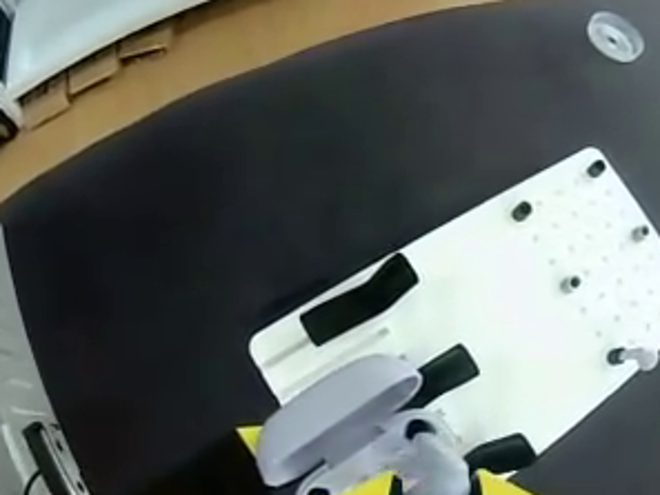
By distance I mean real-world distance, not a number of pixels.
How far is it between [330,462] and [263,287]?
0.190m

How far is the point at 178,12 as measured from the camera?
1392 mm

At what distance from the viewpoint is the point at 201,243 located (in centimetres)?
31.0

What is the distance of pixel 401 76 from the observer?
0.354m

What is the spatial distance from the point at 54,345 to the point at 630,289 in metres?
0.415

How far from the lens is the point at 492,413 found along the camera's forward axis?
26.0cm

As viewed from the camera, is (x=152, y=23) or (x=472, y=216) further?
(x=152, y=23)

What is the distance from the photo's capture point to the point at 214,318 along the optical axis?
0.958 ft

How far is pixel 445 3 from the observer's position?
4.528 ft

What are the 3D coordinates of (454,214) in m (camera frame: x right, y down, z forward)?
(0.084, -0.023, 0.313)

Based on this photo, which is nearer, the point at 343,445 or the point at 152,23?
the point at 343,445

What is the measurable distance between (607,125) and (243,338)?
1.095 ft

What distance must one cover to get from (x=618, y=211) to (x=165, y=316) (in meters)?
0.332

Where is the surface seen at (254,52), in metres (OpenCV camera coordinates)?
(-0.251, -0.582, 1.319)

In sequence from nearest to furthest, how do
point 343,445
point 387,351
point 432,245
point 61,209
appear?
point 343,445
point 387,351
point 432,245
point 61,209

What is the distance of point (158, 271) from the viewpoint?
0.998 feet

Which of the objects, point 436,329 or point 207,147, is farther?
point 207,147

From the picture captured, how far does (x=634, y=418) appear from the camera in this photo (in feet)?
0.848

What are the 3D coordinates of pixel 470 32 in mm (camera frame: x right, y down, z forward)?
(112, -196, 375)

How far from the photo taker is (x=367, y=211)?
31.4 centimetres

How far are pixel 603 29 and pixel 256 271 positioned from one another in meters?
0.402

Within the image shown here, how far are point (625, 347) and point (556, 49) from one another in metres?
0.278

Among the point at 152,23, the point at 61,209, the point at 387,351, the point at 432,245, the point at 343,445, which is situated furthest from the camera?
the point at 152,23
